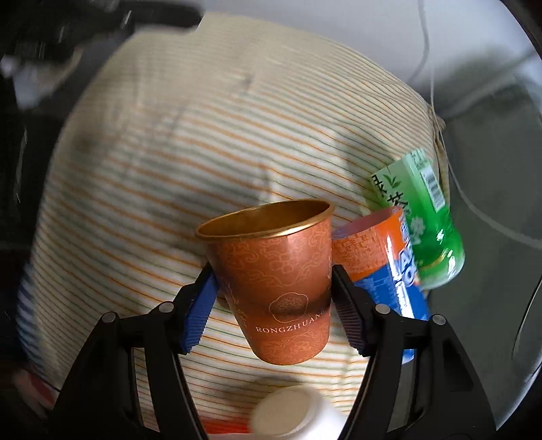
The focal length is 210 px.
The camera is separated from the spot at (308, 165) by 16.4cm.
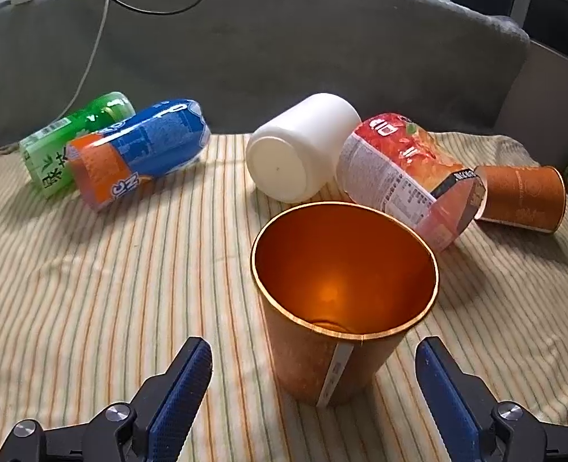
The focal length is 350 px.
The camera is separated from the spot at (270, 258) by 14.8cm.
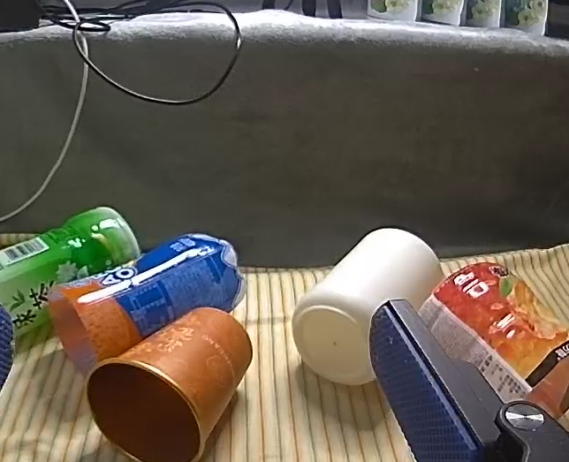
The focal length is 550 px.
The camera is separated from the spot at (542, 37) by 50.1cm.
